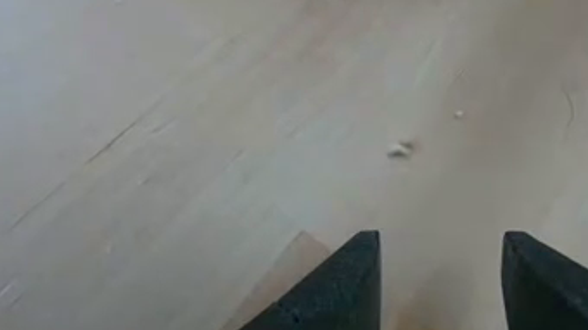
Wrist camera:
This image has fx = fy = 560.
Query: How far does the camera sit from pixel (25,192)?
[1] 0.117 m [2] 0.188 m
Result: [1] 0.117 m
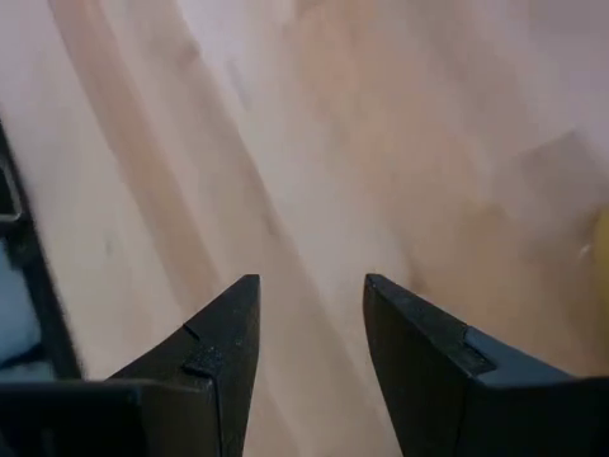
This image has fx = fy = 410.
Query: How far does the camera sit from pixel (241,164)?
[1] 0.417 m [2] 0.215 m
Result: [2] 0.215 m
